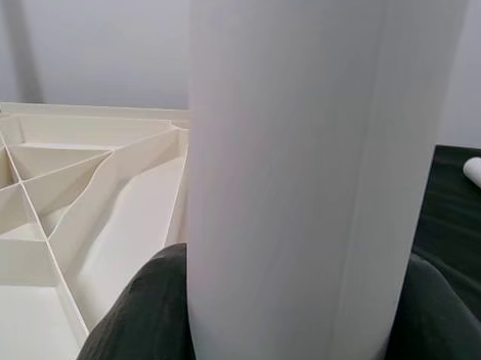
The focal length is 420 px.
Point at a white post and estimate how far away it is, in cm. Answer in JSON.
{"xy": [319, 76], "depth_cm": 5.2}
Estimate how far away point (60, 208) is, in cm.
33.2
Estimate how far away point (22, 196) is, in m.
0.318
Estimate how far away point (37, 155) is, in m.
0.391
